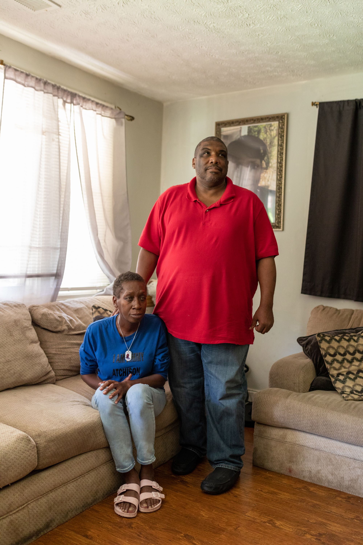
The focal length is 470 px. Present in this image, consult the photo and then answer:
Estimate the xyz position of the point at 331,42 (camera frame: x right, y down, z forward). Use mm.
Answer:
(877, -1350, 2744)

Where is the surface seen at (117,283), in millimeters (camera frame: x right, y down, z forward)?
(-297, 52, 2188)

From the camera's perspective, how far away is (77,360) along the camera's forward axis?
2.70m

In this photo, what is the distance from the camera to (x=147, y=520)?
1895 mm

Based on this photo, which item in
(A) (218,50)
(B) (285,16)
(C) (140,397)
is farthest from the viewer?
(A) (218,50)

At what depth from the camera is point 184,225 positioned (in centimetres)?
221

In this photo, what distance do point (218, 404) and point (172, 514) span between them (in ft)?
1.66

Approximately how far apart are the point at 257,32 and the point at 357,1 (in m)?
0.57

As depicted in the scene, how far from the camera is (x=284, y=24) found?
2.55 metres

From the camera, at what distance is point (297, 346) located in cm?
352

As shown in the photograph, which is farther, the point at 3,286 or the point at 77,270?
the point at 77,270

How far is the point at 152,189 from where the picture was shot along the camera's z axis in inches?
162

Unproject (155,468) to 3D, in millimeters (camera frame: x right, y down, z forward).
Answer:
(-131, 987, 2357)

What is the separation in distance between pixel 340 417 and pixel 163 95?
115 inches

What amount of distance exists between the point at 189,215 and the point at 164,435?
1117mm

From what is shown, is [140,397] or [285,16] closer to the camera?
[140,397]

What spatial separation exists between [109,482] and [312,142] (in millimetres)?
2662

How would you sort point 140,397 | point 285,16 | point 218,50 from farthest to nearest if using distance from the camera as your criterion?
1. point 218,50
2. point 285,16
3. point 140,397

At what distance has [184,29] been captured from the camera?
8.71ft

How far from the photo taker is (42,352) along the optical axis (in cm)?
252

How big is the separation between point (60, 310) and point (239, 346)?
1199 mm

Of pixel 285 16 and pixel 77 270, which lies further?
pixel 77 270

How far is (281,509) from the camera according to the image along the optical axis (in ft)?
6.66
